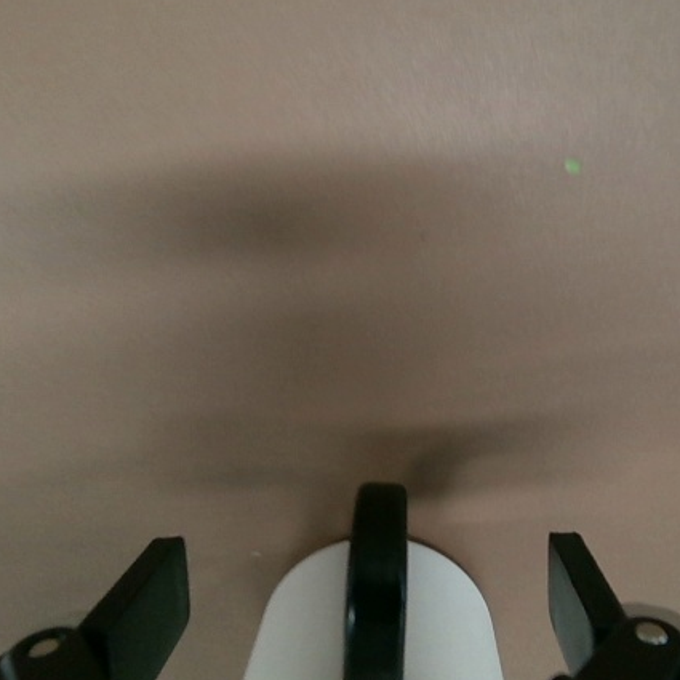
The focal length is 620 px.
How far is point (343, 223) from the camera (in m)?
0.208
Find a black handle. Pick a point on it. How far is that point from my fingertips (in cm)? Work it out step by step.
Where the fingertips would meet: at (368, 546), depth ≈ 16.4 cm
Black handle: at (376, 607), depth ≈ 16.6 cm
Forward = object depth − fingertip depth = 16.6 − 16.4 = 0.2 cm
Right of the fingertips ≈ 0.2 cm
Down from the fingertips ≈ 1.7 cm
Straight-line distance = √(forward² + right² + down²) = √(0.2² + 0.2² + 1.7²) = 1.7 cm
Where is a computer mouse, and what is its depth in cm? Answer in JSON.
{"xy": [436, 640], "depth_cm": 18.7}
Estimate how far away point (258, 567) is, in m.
0.239
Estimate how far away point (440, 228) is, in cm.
20.8
